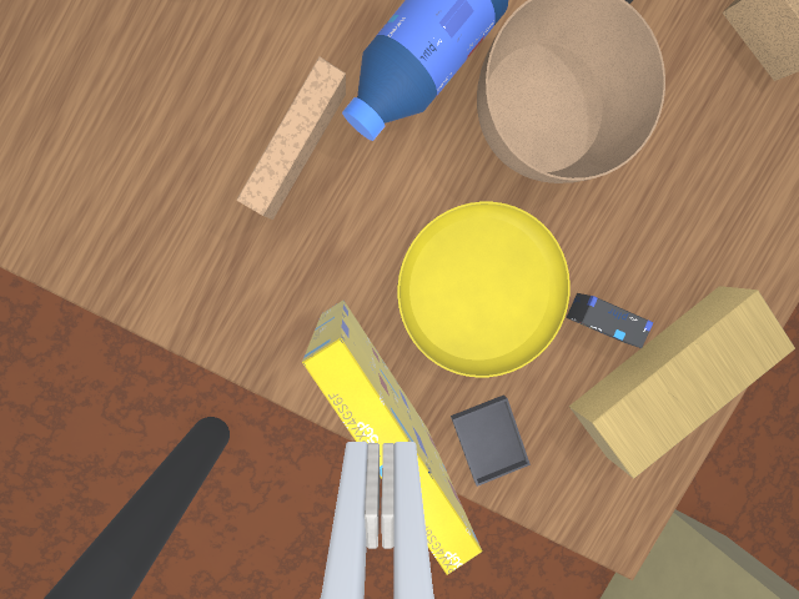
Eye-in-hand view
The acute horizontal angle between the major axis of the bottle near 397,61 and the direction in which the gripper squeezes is 51°.
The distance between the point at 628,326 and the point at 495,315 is 10.8 centimetres.
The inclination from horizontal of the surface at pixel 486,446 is 0°.
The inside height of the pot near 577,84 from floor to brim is 6.0 centimetres.
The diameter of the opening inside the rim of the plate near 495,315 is 14.0 centimetres.
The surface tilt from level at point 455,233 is 0°.
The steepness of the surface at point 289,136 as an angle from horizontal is 0°.
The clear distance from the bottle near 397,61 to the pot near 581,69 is 0.8 centimetres.
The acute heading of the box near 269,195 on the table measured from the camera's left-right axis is 59°.
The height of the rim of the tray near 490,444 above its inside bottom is 0.8 centimetres.
